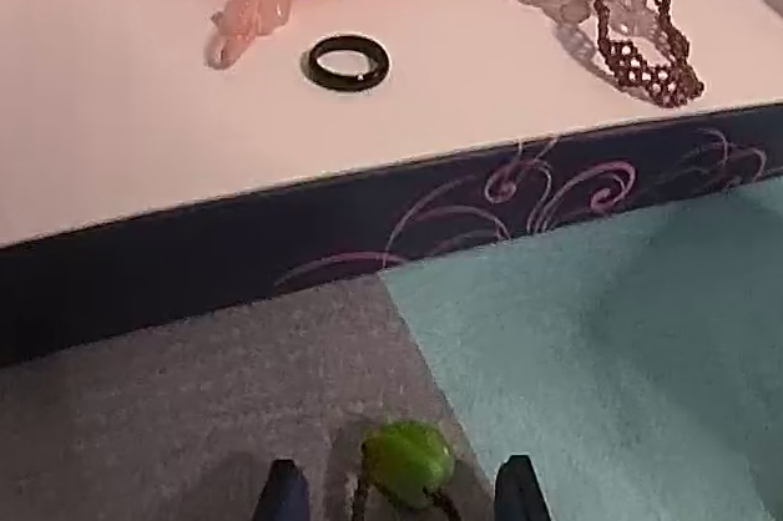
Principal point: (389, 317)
Q1. How many cm is the green charm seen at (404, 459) from the camera along each axis? The axes are x right, y down, z forward; give signed x, y, z.
A1. (0.1, 2.8, 12.5)

